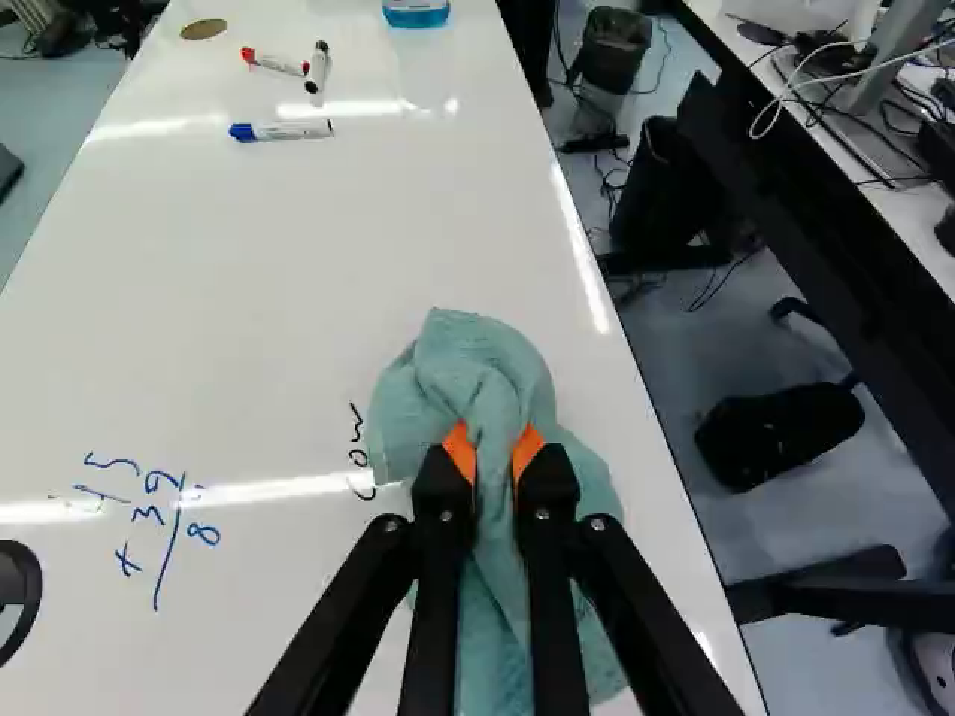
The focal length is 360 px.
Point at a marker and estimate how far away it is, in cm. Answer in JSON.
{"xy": [276, 130], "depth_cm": 43.4}
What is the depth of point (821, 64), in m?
0.511
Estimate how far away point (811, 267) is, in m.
0.557
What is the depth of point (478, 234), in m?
0.381
